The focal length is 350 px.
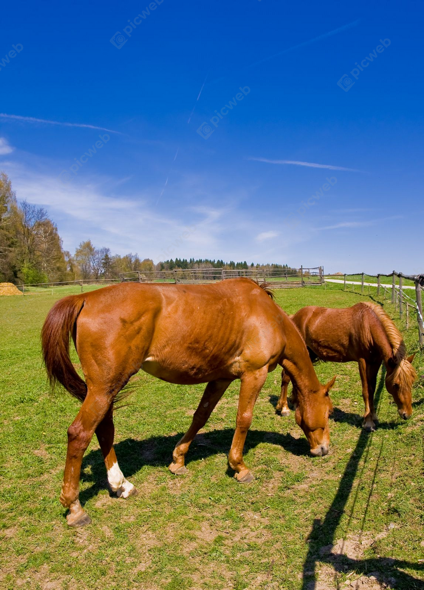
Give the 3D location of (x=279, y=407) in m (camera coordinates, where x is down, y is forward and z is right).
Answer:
(1.93, 6.02, 1.16)

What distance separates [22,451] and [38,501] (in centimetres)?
132

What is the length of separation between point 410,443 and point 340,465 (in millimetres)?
947

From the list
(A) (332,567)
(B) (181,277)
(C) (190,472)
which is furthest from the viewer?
(B) (181,277)

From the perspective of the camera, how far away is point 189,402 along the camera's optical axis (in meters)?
6.60

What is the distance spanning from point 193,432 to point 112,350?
5.87 feet

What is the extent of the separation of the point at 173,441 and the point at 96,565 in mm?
2277

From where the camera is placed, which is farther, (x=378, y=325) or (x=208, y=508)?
(x=378, y=325)

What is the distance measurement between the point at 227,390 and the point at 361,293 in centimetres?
1799

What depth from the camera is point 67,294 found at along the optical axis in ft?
105

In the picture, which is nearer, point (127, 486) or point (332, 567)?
point (332, 567)

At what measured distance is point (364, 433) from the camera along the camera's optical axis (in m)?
4.88

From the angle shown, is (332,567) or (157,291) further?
(157,291)

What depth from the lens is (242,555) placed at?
9.33 feet

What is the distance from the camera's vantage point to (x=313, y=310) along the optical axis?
6727 mm

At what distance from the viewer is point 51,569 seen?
274cm

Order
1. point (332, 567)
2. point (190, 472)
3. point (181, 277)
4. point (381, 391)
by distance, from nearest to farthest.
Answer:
point (332, 567)
point (190, 472)
point (381, 391)
point (181, 277)

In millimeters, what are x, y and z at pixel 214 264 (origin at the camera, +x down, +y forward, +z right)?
(-5802, 65750, 497)

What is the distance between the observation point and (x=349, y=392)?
22.2 feet

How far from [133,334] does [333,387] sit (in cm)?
522

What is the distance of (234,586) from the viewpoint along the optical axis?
2539 millimetres

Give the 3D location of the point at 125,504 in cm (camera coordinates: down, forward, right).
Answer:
(212, 355, -87)

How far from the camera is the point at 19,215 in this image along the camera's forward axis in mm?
45969
